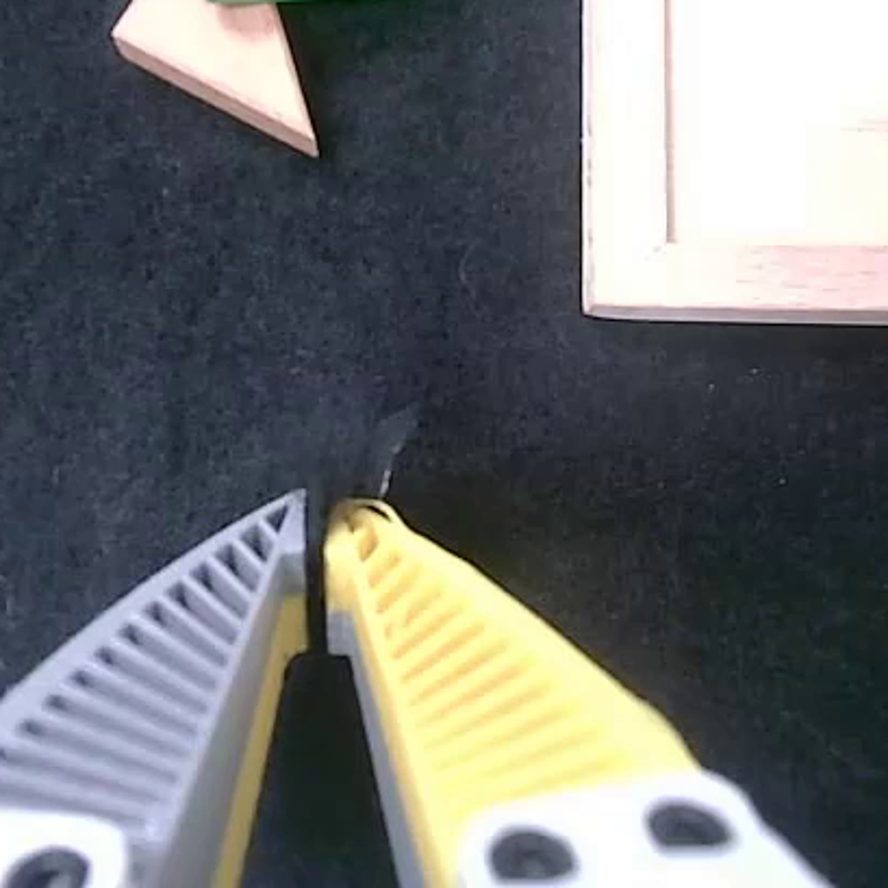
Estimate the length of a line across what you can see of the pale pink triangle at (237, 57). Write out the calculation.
Real size ~ 1.6 cm
Endpoints: (207, 102), (273, 5)
Apparent size = sqrt((273 - 207)**2 + (102 - 5)**2) = 117 px
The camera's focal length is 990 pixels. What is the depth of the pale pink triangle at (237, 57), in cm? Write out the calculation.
Depth = focal length * real size / apparent size = 990 * 1.6 / 117 = 13.5 cm
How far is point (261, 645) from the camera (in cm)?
10.6
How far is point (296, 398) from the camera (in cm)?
14.0
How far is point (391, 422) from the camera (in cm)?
13.9
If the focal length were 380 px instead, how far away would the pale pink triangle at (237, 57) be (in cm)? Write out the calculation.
Depth = focal length * real size / apparent size = 380 * 1.6 / 117 = 5.2 cm
